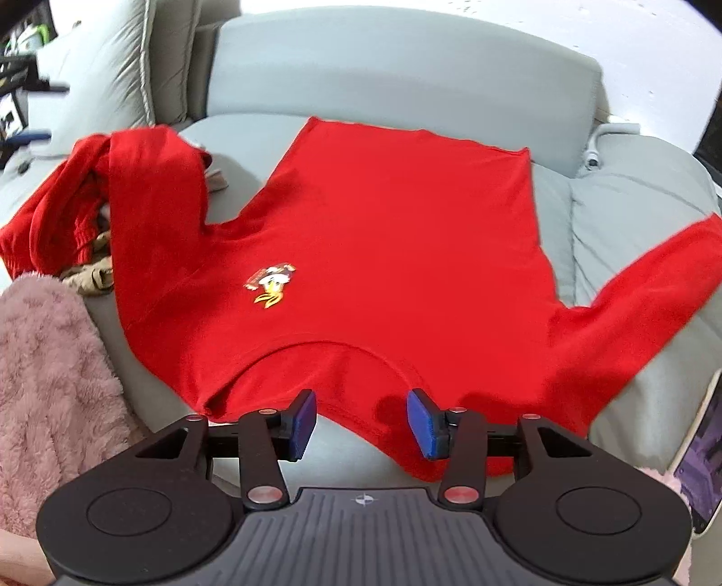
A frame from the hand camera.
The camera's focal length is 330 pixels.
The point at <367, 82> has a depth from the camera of 54.5 cm.
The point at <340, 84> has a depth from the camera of 56.2 cm.
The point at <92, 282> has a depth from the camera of 26.6 cm.
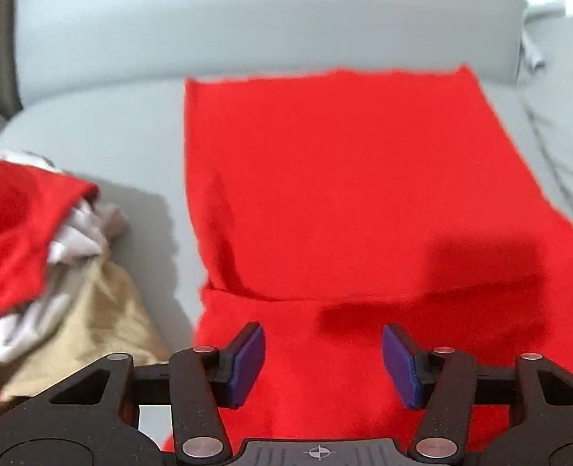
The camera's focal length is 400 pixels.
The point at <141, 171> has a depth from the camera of 40.6 cm.
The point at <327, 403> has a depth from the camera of 21.9 cm.
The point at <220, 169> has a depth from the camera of 39.4 cm.
